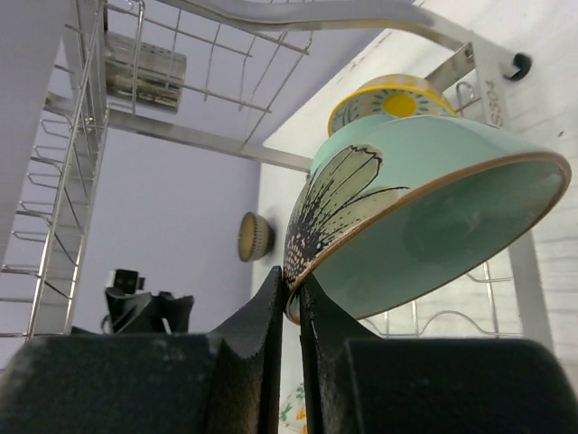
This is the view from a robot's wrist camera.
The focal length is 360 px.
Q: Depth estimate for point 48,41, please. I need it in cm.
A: 15.4
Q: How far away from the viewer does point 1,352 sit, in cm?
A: 65.8
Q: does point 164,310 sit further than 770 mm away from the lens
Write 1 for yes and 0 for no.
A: 0
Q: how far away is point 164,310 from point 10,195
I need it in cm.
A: 46.4
